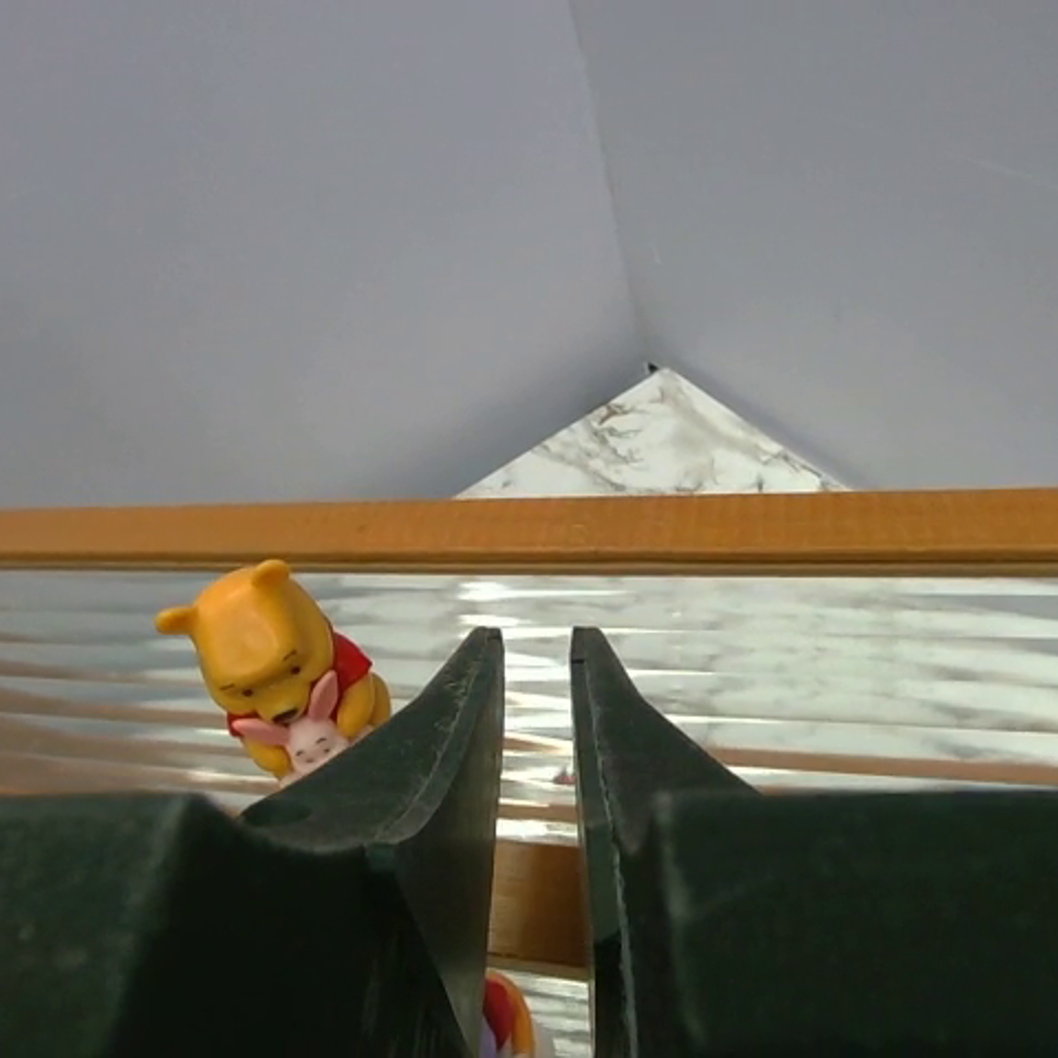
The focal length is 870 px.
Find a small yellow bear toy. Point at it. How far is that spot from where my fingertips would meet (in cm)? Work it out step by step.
Where the fingertips would meet: pixel (537, 648), depth ≈ 14.9 cm
Small yellow bear toy: pixel (274, 660), depth ≈ 14.8 cm
Forward = object depth − fingertip depth = 14.8 − 14.9 = -0.1 cm
Right of the fingertips ≈ -4.5 cm
Down from the fingertips ≈ 0.2 cm
Distance = √(forward² + right² + down²) = √((-0.1)² + (-4.5)² + 0.2²) = 4.5 cm
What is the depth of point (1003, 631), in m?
0.169
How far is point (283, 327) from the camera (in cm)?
55.0
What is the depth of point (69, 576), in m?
0.236
